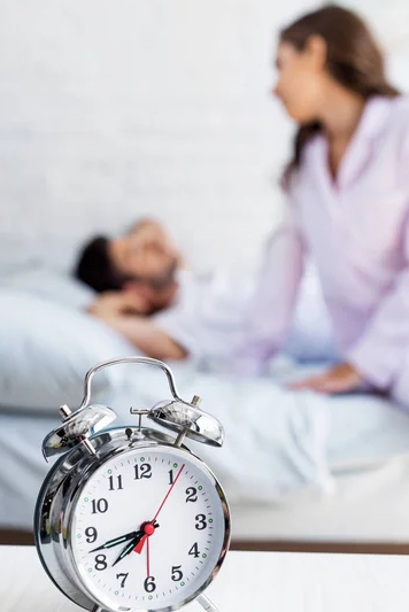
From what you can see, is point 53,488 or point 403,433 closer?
point 53,488

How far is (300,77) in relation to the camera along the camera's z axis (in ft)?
5.80

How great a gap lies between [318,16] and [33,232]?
29.5 inches

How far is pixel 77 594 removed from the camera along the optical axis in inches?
24.7

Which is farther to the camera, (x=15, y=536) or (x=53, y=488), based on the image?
(x=15, y=536)

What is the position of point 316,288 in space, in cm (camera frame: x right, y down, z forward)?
(23, -4, 179)

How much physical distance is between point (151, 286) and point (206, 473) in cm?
119

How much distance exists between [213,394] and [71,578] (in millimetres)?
1004

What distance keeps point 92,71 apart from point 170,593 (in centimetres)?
141

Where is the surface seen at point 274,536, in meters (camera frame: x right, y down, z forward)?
(0.13, 0.44, 1.62)

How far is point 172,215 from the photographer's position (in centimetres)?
185

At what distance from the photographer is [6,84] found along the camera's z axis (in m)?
1.84

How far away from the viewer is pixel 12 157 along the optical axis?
1851 millimetres

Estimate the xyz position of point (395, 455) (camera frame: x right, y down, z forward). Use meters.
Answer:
(0.35, 0.28, 1.58)

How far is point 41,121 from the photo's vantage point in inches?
72.5

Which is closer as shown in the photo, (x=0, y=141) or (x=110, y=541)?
(x=110, y=541)

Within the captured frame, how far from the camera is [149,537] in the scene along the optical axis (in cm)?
64

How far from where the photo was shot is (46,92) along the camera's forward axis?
184 cm

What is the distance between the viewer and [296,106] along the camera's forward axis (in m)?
1.79

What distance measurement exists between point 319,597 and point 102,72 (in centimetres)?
140

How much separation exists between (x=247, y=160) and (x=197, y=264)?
249mm
